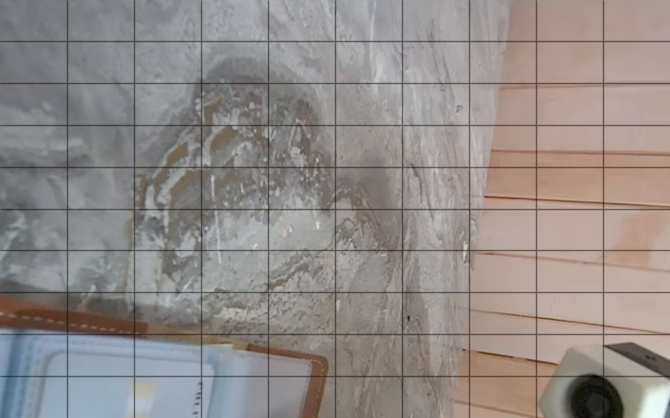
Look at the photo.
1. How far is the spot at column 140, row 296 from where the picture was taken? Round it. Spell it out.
Fourteen centimetres.
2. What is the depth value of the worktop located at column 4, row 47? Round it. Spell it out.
Eleven centimetres.
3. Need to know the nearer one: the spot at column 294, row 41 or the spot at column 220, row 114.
The spot at column 220, row 114.
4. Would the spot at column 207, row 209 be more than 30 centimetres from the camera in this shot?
No.
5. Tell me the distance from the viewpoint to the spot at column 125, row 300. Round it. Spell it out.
Fourteen centimetres.
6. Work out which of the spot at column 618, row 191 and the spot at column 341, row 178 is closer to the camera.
The spot at column 341, row 178.
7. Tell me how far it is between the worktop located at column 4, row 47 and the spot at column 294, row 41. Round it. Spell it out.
Twelve centimetres.
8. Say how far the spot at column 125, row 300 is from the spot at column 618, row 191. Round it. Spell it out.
Sixty-three centimetres.
